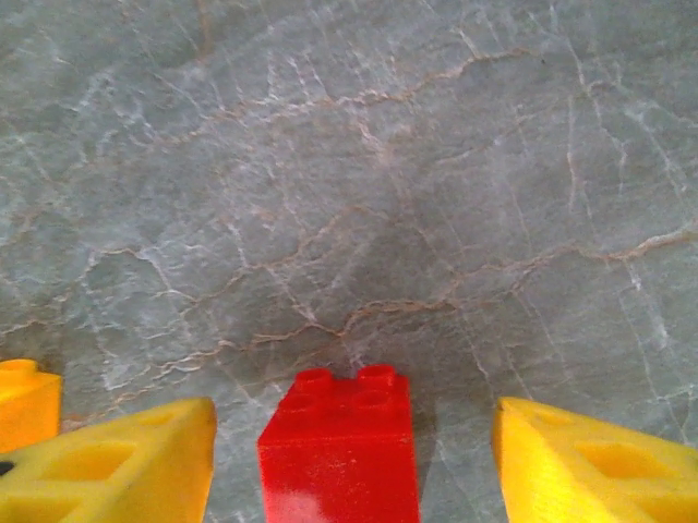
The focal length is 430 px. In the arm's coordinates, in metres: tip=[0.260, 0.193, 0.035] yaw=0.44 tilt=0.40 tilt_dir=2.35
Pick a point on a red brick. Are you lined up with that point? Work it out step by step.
Red brick: pixel (340, 451)
Going straight down, the gripper lands at: (355, 418)
Error right in the image ≈ -0.001 m
Error up in the image ≈ -0.003 m
Image right, in the arm's axes = (cos(yaw), sin(yaw)) = (cos(0.44), sin(0.44)) = (0.905, 0.426)
Image up, in the arm's axes = (-sin(yaw), cos(yaw)) = (-0.426, 0.905)
Move = error right × image right + error up × image up = -0.001 × (0.905, 0.426) + (-0.003) × (-0.426, 0.905) = (0.000, -0.003) m
Goal = tip + move = (0.260, 0.193) + (0.000, -0.003) = (0.260, 0.190) m
Distance to move = √(0.000² + (-0.003)²) = 0.003 m
Lined up (within 0.02 m)? 0.003 < 0.02, so yes
